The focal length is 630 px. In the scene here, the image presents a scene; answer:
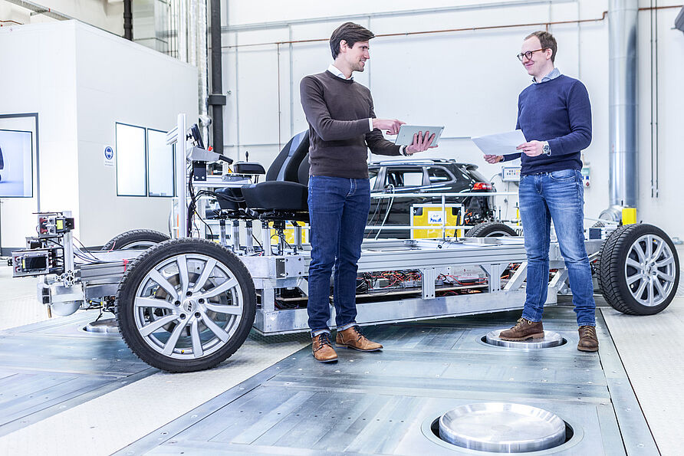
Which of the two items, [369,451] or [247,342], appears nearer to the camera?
[369,451]

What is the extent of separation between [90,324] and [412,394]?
7.43 ft

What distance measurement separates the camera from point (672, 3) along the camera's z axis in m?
11.3

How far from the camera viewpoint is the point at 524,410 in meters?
2.17

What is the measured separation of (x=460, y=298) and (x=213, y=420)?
2029 mm

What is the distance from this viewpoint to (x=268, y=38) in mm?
13281

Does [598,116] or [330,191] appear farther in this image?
[598,116]

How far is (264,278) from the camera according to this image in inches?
127

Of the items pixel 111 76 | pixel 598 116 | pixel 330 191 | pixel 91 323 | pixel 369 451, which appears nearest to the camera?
pixel 369 451

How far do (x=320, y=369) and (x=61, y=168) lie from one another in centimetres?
756

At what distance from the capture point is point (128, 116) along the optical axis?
33.4 ft

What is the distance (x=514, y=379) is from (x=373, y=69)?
10.8 metres

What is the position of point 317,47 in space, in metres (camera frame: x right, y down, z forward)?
(-0.51, -3.70, 12.98)

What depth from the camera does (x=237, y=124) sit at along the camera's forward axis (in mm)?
13492

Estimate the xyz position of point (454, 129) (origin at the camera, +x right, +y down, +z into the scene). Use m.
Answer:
(2.17, -1.91, 12.25)

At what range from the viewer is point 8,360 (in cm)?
304

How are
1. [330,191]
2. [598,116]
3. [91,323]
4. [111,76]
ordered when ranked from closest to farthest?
[330,191] → [91,323] → [111,76] → [598,116]

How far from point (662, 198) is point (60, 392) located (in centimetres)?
1139

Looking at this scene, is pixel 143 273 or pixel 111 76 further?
pixel 111 76

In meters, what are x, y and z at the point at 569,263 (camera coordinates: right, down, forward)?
(1.14, 0.18, 3.19)

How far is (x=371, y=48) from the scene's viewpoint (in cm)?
1287

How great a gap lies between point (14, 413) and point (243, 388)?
0.81 metres

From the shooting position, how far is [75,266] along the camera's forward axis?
3066 millimetres
